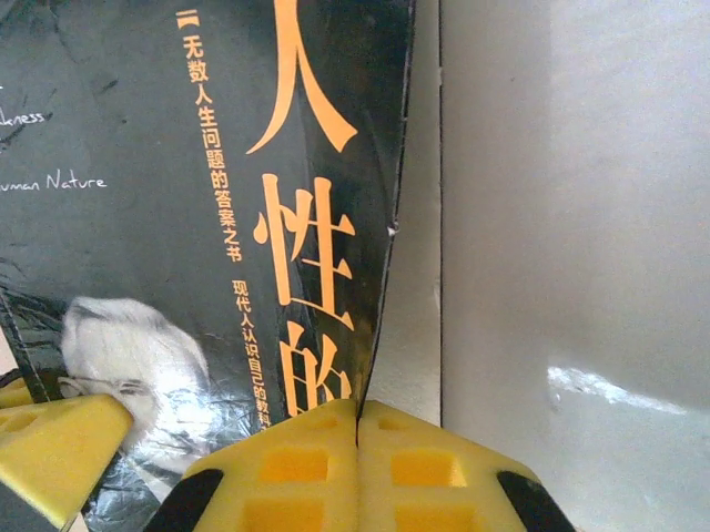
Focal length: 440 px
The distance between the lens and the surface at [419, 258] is 4.3 in.
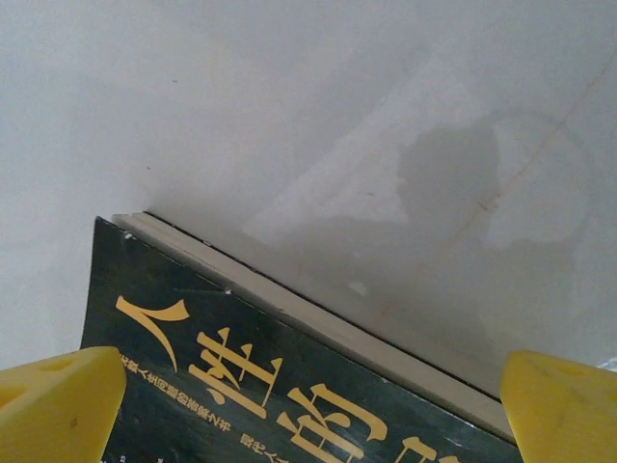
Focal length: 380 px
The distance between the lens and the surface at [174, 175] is 5.7 in.
